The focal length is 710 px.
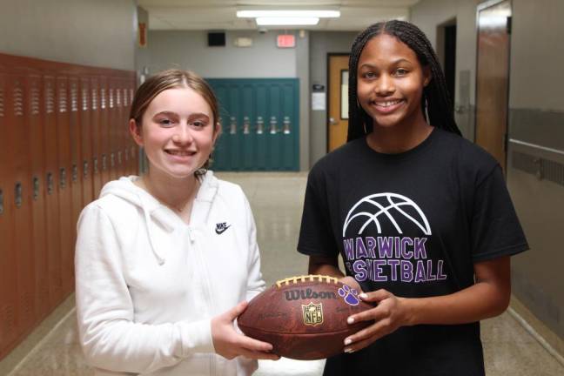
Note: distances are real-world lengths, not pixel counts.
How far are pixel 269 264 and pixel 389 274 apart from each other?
4757 millimetres

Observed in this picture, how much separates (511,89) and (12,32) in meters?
3.57

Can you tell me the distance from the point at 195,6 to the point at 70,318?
5.97 metres

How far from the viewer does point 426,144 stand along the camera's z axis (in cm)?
167

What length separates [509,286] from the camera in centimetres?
163

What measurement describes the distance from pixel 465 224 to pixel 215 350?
0.62 metres

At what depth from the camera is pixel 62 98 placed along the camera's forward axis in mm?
5191

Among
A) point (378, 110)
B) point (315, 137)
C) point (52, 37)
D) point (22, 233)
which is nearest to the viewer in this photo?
point (378, 110)

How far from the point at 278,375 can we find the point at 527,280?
2167 millimetres

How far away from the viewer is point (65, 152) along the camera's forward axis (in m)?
5.28

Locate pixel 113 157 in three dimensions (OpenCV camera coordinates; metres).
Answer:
(-1.66, -0.30, 7.02)

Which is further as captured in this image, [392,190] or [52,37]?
[52,37]

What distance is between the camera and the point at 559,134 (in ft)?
14.3

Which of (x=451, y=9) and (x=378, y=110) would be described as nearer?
(x=378, y=110)

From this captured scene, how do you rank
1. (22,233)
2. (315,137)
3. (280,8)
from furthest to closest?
(315,137), (280,8), (22,233)

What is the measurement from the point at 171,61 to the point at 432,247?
40.5 ft

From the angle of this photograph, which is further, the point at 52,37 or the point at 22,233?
the point at 52,37

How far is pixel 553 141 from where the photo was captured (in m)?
4.47

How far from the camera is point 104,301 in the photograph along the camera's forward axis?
1480 millimetres

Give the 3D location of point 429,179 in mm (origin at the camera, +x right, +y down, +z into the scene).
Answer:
(337, -19, 1626)

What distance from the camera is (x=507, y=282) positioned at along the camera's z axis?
1.63m

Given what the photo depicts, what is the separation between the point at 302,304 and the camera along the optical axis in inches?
61.6

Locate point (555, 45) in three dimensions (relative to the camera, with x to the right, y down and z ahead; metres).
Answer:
(1.71, -0.89, 4.45)
